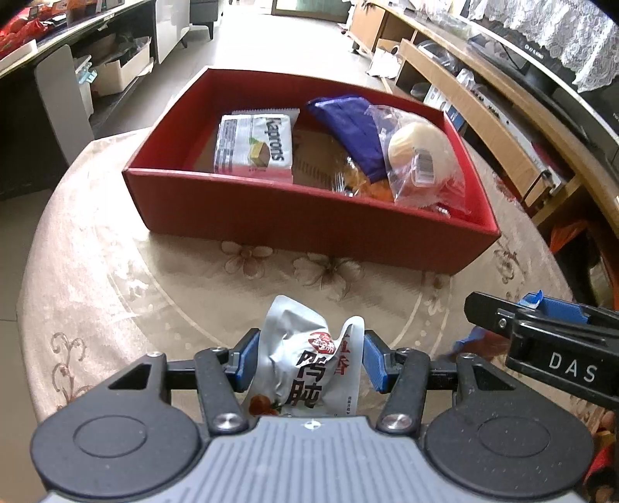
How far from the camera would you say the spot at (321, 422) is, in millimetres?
Looking through the camera, the spot at (321, 422) is about 60 millimetres away.

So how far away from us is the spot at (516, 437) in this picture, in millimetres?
The spot at (516, 437) is at a depth of 44 millimetres.

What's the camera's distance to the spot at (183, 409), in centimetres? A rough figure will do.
Measured from the camera, the spot at (183, 409) is 16 centimetres away.

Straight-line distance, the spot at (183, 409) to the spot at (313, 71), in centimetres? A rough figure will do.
The spot at (183, 409) and the spot at (313, 71) are 131 centimetres apart.

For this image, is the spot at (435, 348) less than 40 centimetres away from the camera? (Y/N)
Y

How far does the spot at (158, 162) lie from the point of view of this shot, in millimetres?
From the lens, the spot at (158, 162) is about 193 millimetres away.

